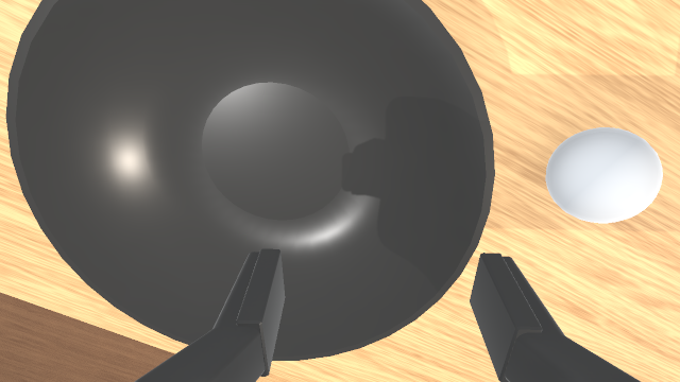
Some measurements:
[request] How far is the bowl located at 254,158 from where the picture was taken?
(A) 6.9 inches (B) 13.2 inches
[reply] A
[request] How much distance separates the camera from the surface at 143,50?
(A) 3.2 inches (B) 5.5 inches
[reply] B
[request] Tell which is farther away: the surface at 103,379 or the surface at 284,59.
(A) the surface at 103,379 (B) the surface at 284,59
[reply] A
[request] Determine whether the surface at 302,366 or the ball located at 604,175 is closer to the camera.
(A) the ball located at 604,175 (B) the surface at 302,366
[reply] A
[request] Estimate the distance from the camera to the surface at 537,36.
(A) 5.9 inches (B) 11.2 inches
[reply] A
